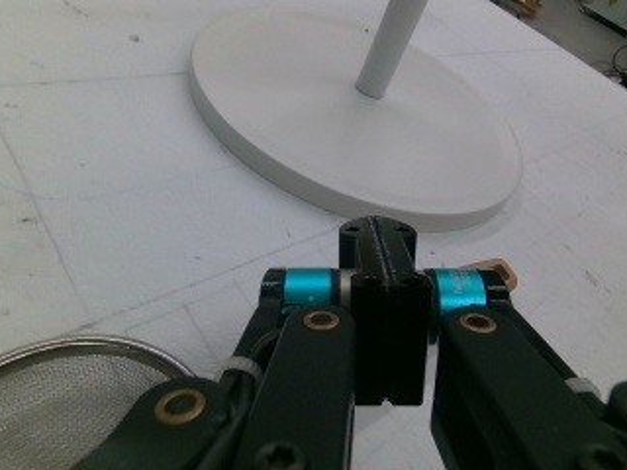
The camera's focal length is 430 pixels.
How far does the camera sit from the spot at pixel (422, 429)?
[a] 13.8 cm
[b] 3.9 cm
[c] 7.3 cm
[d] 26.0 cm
[a] 13.8 cm

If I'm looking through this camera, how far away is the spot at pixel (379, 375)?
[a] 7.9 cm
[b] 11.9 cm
[a] 7.9 cm

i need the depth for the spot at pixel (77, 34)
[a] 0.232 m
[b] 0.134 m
[a] 0.232 m

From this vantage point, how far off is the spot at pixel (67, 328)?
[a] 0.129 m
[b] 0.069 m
[a] 0.129 m

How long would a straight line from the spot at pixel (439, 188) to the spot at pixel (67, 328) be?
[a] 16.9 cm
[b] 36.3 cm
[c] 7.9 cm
[a] 16.9 cm

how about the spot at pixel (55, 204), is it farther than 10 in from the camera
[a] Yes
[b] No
[b] No

